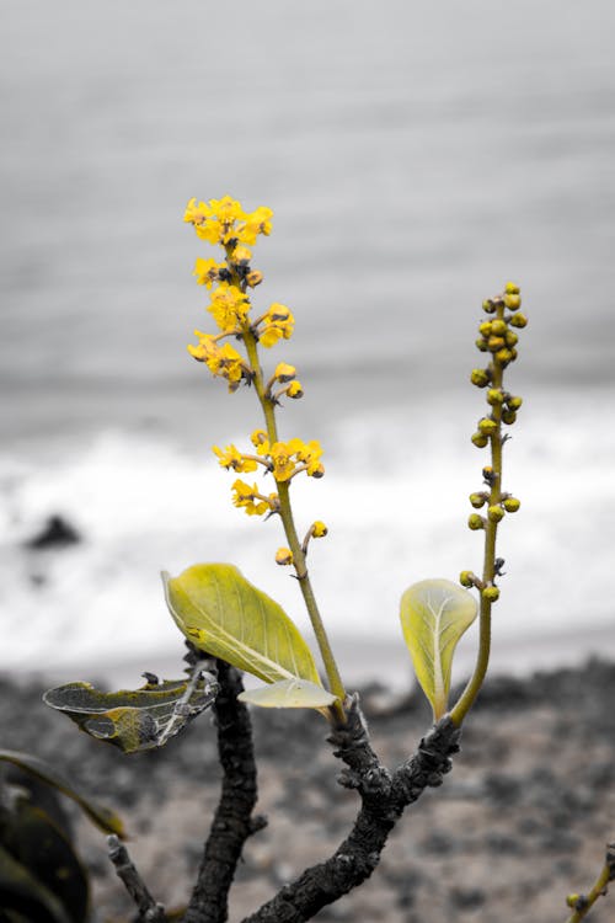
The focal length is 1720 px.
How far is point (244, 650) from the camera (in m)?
0.63
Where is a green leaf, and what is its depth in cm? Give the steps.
Location: (133, 710)
Opposite edges: (47, 704), (213, 700)
Size in the image = √((213 - 47)² + (704 - 700)²) = 166 px
True size ≈ 6.0 cm
Distance = focal length · true size / size in the image = 1720 · 6.0 / 166 = 62.2 cm
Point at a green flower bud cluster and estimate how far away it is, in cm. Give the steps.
Location: (491, 427)
Opposite edges: (484, 599), (511, 282)
Size in the image = √((511 - 484)² + (599 - 282)²) = 318 px
True size ≈ 10.6 cm
Distance = focal length · true size / size in the image = 1720 · 10.6 / 318 = 57.3 cm
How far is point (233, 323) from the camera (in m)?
0.60
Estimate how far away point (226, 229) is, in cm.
60.5
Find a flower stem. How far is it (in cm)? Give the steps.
Location: (487, 559)
Opposite edges: (458, 725), (502, 304)
Size in the image = √((502 - 458)² + (725 - 304)²) = 423 px
True size ≈ 14.6 cm
Distance = focal length · true size / size in the image = 1720 · 14.6 / 423 = 59.4 cm
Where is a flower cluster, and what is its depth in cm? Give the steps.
Location: (246, 366)
Opposite edges: (217, 199), (301, 576)
Size in the image = √((301 - 217)² + (576 - 199)²) = 386 px
True size ≈ 13.6 cm
Distance = focal length · true size / size in the image = 1720 · 13.6 / 386 = 60.6 cm
